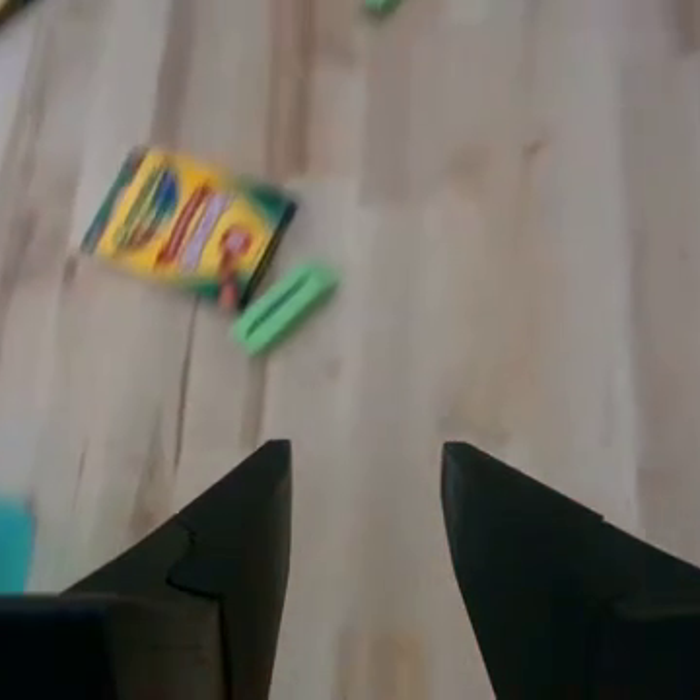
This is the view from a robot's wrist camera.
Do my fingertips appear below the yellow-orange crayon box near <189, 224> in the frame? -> Yes.
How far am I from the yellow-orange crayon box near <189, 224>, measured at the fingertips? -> Approximately 269 mm.
